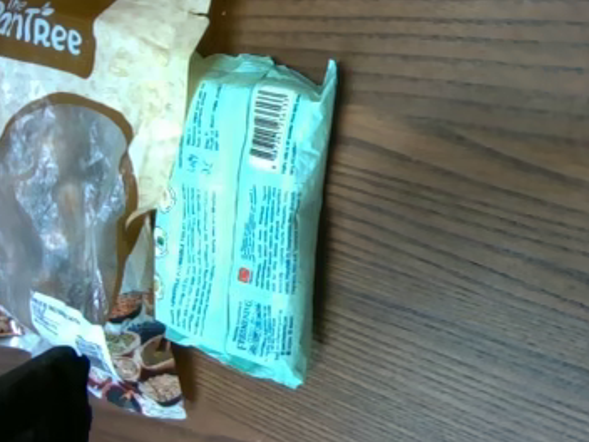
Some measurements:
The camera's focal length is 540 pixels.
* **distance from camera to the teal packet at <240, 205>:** 20 centimeters
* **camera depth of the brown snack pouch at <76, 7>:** 21 centimeters
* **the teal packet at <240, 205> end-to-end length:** 12 centimeters
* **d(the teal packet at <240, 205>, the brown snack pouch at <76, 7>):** 10 centimeters
